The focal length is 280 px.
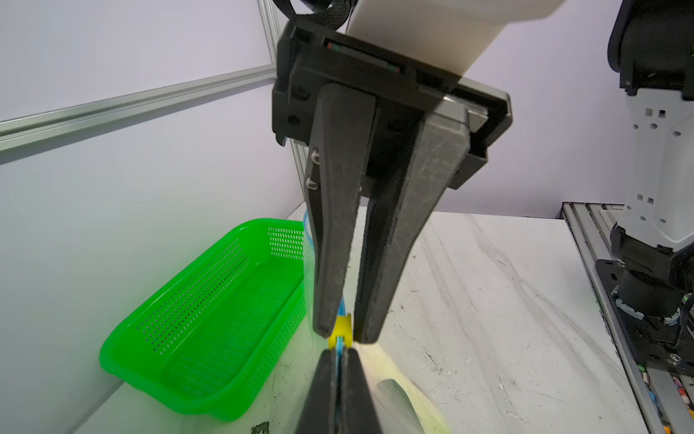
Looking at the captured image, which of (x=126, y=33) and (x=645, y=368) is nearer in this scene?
(x=645, y=368)

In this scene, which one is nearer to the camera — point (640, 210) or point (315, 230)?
point (315, 230)

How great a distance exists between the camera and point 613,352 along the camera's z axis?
404 mm

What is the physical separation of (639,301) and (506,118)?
484 mm

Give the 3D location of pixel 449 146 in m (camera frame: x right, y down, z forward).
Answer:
(0.038, -0.025, 0.105)

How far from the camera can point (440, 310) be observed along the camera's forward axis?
0.505 metres

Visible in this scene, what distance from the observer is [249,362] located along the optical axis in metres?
0.367

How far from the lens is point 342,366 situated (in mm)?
86

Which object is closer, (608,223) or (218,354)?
(218,354)

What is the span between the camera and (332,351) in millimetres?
92

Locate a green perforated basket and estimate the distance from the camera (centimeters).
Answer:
(207, 328), 54.2 centimeters

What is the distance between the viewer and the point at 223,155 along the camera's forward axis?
65.7 cm

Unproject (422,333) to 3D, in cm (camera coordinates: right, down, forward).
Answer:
(12.4, 17.7, 47.3)

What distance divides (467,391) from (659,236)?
292 millimetres

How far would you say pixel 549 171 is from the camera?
2.256ft

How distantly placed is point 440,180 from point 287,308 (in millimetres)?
382

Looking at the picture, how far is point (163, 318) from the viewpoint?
49.5 cm

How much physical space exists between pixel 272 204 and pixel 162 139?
34.9 centimetres
